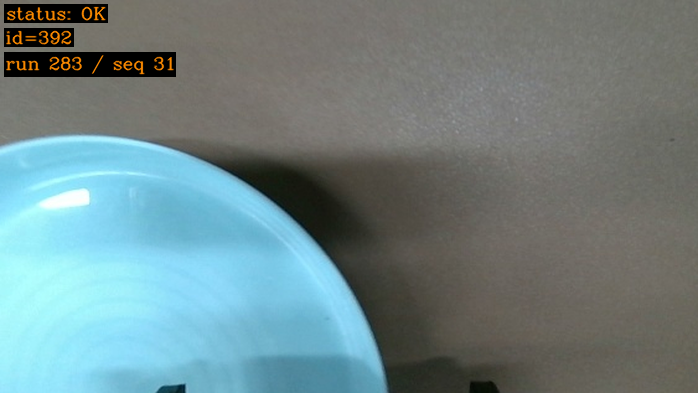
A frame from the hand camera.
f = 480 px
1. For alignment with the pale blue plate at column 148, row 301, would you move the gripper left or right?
left
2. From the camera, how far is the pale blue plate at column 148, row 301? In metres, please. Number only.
0.159
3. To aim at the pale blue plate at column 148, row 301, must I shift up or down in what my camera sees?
up
